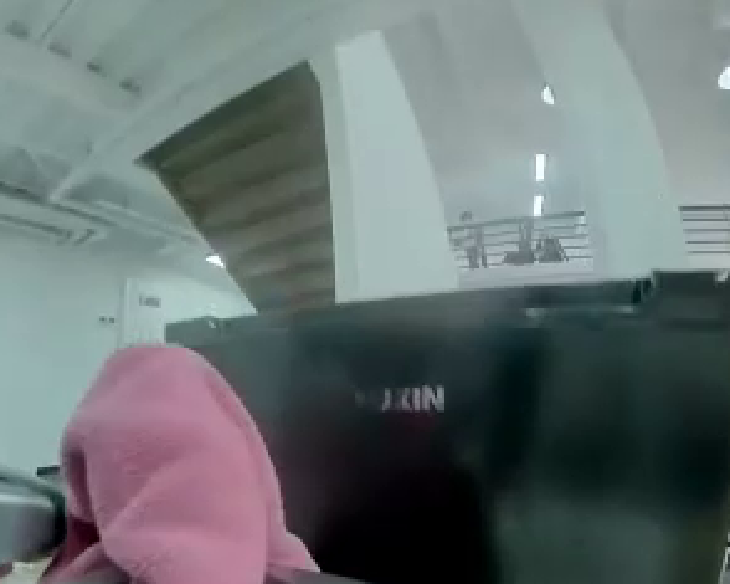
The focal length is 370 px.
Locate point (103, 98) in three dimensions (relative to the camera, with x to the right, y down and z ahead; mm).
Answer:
(-1350, -1212, 1756)

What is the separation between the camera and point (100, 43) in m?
1.552

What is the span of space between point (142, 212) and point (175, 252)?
101.9 centimetres

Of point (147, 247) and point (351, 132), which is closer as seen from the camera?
point (351, 132)

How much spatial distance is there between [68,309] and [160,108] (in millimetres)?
2103

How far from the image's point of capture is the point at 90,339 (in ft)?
9.365

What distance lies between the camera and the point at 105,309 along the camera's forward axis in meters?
3.066

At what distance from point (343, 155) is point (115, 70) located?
1443 mm

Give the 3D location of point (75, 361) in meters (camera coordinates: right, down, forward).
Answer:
(-2.555, 0.545, 2.658)

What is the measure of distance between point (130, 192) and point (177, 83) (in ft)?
4.333

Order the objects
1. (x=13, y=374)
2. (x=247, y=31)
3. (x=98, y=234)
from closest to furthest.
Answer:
(x=247, y=31)
(x=13, y=374)
(x=98, y=234)

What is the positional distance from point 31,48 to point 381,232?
201.9 cm

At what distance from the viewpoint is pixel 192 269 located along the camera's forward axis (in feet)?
14.084

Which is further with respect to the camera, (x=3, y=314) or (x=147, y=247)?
(x=147, y=247)

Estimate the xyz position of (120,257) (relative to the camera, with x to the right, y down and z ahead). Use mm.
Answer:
(-2421, -468, 3337)

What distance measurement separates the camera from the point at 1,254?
2.131 meters

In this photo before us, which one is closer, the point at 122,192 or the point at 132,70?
the point at 132,70

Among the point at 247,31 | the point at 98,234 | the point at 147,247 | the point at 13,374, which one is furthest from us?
the point at 147,247

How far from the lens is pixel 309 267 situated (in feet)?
9.920

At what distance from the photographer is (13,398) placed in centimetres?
202.2

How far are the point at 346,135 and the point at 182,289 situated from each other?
10.668 feet

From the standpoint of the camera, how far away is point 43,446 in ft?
7.192

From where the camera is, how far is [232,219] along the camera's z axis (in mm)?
2774
